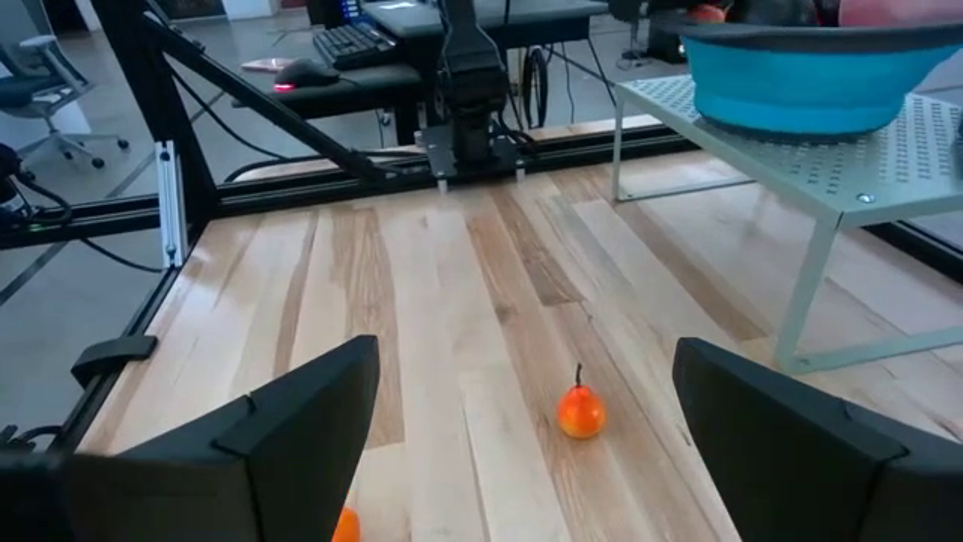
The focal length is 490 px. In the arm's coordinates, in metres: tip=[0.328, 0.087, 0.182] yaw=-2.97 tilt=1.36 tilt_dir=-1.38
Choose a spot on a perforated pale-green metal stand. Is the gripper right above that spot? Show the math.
Perforated pale-green metal stand: pixel (877, 179)
Where the gripper would land: below the picture
Offset right in the picture ≈ 0.235 m
Offset up in the picture ≈ 0.210 m
Picture right, in the arm's axes = (cos(yaw), sin(yaw)) = (cos(-2.97), sin(-2.97)) = (-0.985, -0.171)
Picture up, in the arm's axes = (-sin(yaw), cos(yaw)) = (0.171, -0.985)
Move = offset right * picture right + offset up * picture up = 0.235 * (-0.985, -0.171) + 0.210 * (0.171, -0.985) = (-0.196, -0.247) m
Goal = tip + move = (0.328, 0.087) + (-0.196, -0.247) = (0.132, -0.160) m
Distance to move = sqrt((-0.196)^2 + (-0.247)^2) = 0.315 m
Lined up (within 0.02 m)? 0.315 >= 0.02, so no
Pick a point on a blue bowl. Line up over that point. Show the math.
Blue bowl: pixel (793, 82)
Where the gripper would land: below the picture
Offset right in the picture ≈ 0.194 m
Offset up in the picture ≈ 0.257 m
Picture right, in the arm's axes = (cos(yaw), sin(yaw)) = (cos(-2.97), sin(-2.97)) = (-0.985, -0.171)
Picture up, in the arm's axes = (-sin(yaw), cos(yaw)) = (0.171, -0.985)
Move = offset right * picture right + offset up * picture up = 0.194 * (-0.985, -0.171) + 0.257 * (0.171, -0.985) = (-0.147, -0.286) m
Goal = tip + move = (0.328, 0.087) + (-0.147, -0.286) = (0.181, -0.199) m
Distance to move = sqrt((-0.147)^2 + (-0.286)^2) = 0.322 m
Lined up to begin with (within 0.02 m)? 0.322 >= 0.02, so no
